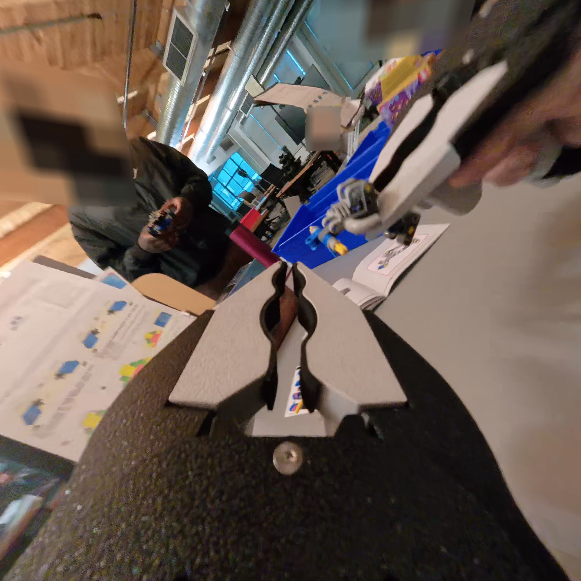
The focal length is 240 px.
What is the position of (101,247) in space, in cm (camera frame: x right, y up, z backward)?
(-70.9, 16.0, -91.6)

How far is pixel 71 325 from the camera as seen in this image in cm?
47.7

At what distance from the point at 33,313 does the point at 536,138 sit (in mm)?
754

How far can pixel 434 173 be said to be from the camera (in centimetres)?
13.7

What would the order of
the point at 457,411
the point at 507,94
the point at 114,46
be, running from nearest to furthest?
the point at 457,411
the point at 507,94
the point at 114,46

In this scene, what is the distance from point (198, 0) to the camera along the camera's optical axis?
2711mm

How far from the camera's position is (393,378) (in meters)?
0.07

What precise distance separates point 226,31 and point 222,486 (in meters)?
6.58

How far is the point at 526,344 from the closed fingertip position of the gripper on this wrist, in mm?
195

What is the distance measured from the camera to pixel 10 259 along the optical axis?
3.97 meters

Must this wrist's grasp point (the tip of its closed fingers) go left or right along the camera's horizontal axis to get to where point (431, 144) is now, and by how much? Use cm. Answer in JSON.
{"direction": "right", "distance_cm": 8.0}

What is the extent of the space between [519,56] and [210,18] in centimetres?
431.8

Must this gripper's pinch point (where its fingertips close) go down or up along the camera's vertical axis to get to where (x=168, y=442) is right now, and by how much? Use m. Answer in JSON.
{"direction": "down", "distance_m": 0.049}

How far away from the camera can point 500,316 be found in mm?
218

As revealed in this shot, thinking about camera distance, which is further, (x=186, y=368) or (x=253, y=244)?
(x=253, y=244)

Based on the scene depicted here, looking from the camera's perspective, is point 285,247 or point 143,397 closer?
point 143,397

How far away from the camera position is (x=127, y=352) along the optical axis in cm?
46.8

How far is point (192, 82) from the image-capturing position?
3538mm

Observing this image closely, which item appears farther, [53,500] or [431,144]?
[53,500]

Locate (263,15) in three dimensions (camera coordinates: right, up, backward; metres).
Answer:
(-0.485, 4.984, -4.419)

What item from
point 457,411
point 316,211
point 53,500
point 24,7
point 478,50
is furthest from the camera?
point 24,7

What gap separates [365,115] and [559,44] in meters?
4.70

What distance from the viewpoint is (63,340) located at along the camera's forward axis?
46.1 cm

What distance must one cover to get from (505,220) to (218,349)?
34.9 cm

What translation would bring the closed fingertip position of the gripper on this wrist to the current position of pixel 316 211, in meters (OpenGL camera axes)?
(0.077, 0.217, -0.566)

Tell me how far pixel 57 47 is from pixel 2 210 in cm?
213.6

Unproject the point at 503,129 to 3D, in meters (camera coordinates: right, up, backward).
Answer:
(0.113, 0.085, -0.128)
